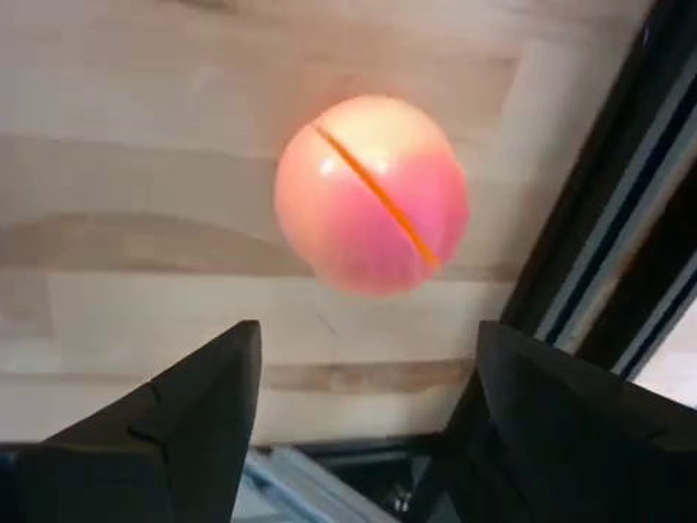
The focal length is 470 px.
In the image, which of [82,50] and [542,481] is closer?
[542,481]

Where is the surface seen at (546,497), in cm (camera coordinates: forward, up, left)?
(8.1, -4.0, -3.4)

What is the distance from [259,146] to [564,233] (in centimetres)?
14.0

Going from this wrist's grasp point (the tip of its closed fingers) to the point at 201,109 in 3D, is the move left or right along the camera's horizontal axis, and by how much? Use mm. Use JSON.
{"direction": "left", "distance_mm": 54}

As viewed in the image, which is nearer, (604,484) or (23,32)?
(604,484)

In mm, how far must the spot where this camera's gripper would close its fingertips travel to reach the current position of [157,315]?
111

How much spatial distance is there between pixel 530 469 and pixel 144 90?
0.139 metres

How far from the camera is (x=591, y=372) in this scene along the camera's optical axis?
0.080 metres

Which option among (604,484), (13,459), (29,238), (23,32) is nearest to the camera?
(13,459)

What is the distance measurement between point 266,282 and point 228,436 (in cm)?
11.0

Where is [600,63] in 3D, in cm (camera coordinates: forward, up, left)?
(17.0, 7.1, -9.0)

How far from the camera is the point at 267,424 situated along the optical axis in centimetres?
23.3

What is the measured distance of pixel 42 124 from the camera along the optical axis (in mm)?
137

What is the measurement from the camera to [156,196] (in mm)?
157

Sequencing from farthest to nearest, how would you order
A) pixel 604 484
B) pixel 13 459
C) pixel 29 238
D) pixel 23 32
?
pixel 29 238
pixel 23 32
pixel 604 484
pixel 13 459

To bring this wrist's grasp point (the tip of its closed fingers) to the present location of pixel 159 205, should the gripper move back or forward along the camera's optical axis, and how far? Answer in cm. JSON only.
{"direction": "forward", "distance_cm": 5.0}

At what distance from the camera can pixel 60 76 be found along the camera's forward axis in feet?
0.430

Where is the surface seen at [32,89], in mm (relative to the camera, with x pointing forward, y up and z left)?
(131, 49, 90)

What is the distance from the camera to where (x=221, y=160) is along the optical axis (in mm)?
155

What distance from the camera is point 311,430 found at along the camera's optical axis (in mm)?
244

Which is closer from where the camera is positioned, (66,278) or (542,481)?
(542,481)

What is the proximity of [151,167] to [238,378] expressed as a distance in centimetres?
9.6

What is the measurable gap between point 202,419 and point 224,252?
4.43 inches

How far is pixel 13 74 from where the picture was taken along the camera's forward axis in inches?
5.05

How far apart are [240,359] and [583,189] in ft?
0.567

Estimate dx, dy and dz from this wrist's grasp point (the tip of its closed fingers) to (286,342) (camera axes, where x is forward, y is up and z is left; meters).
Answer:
(0.098, -0.017, 0.035)

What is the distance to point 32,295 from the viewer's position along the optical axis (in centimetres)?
16.6
